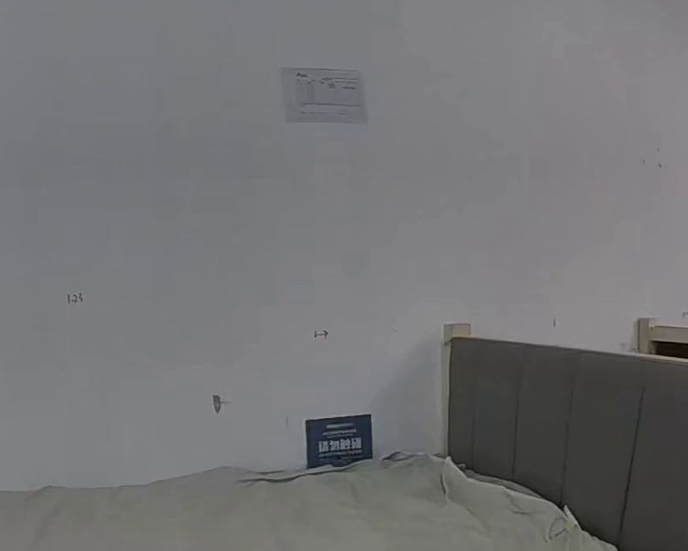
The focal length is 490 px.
- point x=519, y=189 camera depth: 5 feet.
- depth to point x=302, y=428: 4 feet.
- distance point x=302, y=428 to point x=273, y=296: 1 foot.
